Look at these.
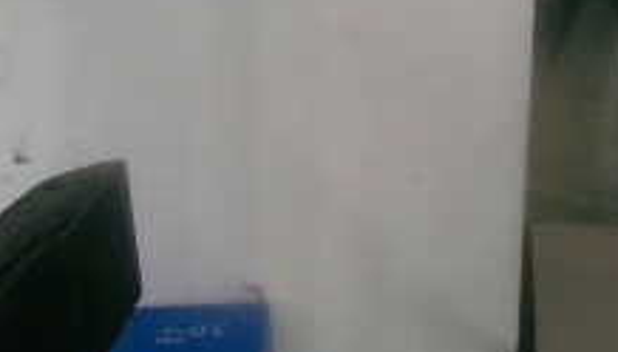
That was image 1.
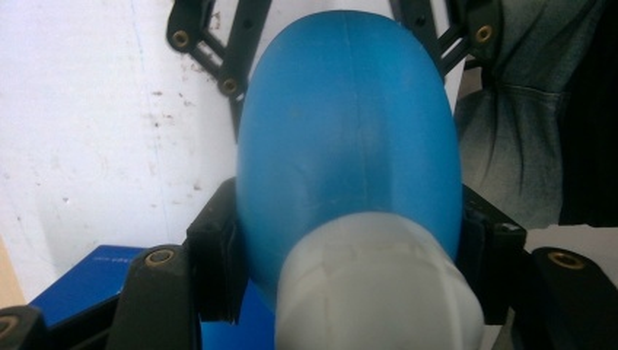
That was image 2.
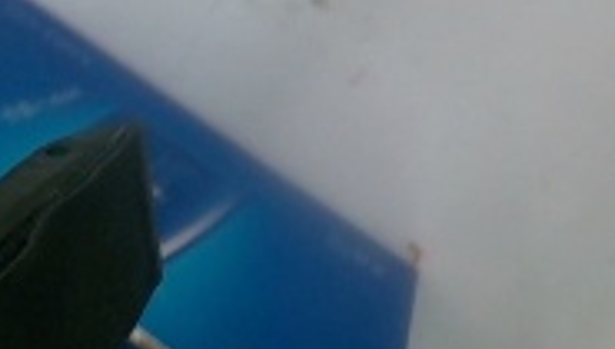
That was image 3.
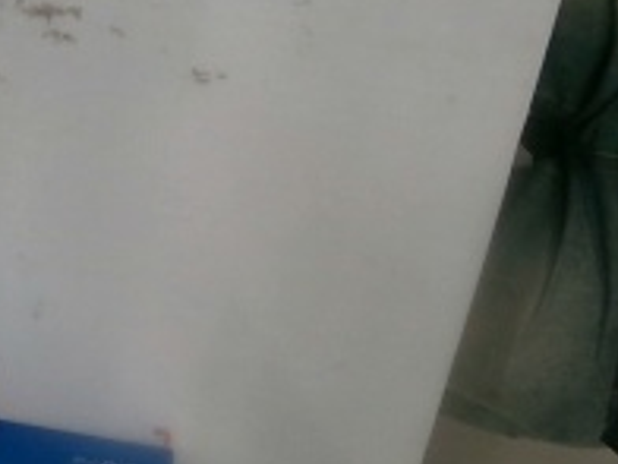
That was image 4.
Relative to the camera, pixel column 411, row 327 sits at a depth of 37 centimetres.
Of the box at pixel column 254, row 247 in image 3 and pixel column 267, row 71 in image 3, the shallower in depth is the box at pixel column 254, row 247 in image 3.
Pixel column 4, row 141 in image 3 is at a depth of 26 centimetres.
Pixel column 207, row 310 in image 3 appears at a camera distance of 25 centimetres.
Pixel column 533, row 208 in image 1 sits 45 centimetres from the camera.
